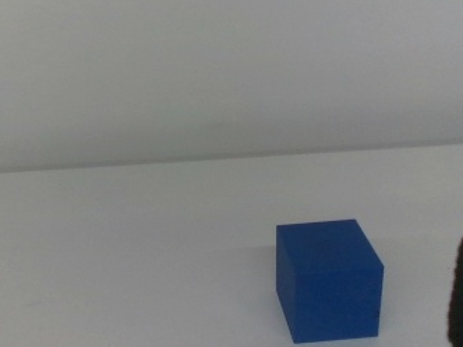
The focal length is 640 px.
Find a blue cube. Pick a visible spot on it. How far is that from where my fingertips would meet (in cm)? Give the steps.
Where the fingertips would meet: pixel (201, 297), depth ≈ 11.9 cm
Blue cube: pixel (329, 279), depth ≈ 35.6 cm
Ahead = object depth − fingertip depth = 35.6 − 11.9 = 23.7 cm
Right of the fingertips ≈ 7.8 cm
Down from the fingertips ≈ 4.7 cm
Total distance = √(ahead² + right² + down²) = √(23.7² + 7.8² + 4.7²) = 25.4 cm
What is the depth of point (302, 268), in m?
0.357
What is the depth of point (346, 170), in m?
0.566
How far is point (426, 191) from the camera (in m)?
0.525
